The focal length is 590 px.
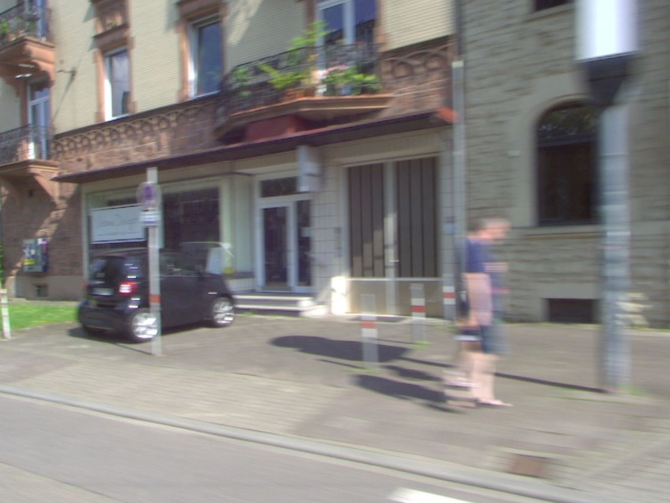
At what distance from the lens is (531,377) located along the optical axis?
6768 millimetres

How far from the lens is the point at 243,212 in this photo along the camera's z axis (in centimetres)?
1431

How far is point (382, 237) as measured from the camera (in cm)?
1233

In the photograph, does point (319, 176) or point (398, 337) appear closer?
point (398, 337)

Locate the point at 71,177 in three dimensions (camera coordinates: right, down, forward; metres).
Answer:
(-7.42, -2.01, 15.98)

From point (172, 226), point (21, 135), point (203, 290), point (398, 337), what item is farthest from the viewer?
point (172, 226)

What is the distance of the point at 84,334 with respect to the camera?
415 inches

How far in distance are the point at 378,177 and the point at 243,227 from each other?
12.5 ft

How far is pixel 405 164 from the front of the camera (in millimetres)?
12010

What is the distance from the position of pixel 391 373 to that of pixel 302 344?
2256 millimetres

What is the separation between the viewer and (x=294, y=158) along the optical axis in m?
13.0

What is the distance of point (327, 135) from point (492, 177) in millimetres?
3219

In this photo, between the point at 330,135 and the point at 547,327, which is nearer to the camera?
the point at 547,327

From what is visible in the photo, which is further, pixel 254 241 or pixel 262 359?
pixel 254 241

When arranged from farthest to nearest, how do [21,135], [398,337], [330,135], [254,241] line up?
1. [21,135]
2. [254,241]
3. [330,135]
4. [398,337]

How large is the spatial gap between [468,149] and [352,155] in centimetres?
238

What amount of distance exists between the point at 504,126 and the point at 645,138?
2.14 meters

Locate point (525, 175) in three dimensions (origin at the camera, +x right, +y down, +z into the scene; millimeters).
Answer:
(3252, -1248, 10612)

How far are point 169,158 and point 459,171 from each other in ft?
22.4

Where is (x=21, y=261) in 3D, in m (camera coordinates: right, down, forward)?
(-10.62, 0.31, 18.99)

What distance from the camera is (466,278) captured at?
568cm

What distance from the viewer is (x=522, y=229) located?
1054cm

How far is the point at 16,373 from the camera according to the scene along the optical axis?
7.80 meters
